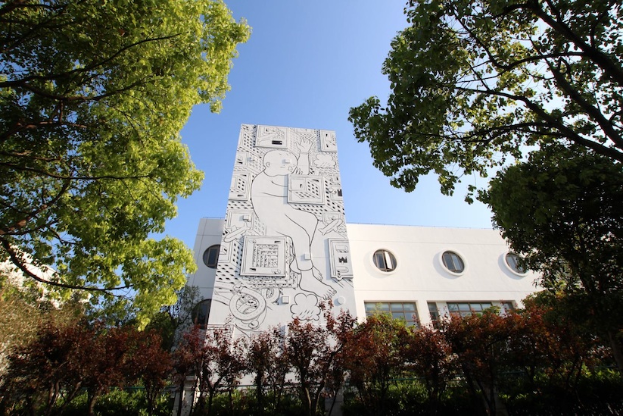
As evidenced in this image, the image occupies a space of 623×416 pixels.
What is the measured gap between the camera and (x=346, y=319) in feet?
31.6

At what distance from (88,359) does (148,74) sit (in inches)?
289

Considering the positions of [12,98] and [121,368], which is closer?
[12,98]

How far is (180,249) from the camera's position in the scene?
734cm

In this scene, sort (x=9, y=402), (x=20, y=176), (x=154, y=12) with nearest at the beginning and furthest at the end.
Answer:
(x=154, y=12), (x=20, y=176), (x=9, y=402)

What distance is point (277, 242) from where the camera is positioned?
49.8ft

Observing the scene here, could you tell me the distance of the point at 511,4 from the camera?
15.7 feet

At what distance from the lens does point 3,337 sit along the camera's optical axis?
10.8 meters

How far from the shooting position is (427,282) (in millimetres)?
17016

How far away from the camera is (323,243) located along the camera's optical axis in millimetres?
15531

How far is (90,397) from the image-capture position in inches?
336

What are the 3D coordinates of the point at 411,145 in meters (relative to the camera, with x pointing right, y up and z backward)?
(2.09, 1.31, -6.70)

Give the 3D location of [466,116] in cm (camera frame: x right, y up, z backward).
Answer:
(350, 207, -723)

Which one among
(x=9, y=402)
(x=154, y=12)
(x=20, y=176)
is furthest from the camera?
(x=9, y=402)

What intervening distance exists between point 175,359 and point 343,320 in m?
5.27

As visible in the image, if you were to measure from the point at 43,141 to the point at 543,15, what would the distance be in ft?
28.9

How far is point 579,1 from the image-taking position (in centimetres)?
440

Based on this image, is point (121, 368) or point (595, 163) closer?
point (595, 163)

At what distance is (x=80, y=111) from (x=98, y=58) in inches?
58.0

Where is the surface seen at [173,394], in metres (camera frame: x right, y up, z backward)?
(-4.37, -5.90, -10.16)

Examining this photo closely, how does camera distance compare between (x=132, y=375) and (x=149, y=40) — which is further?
(x=132, y=375)

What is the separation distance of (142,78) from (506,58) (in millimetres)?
6842

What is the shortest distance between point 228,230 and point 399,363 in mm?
9445
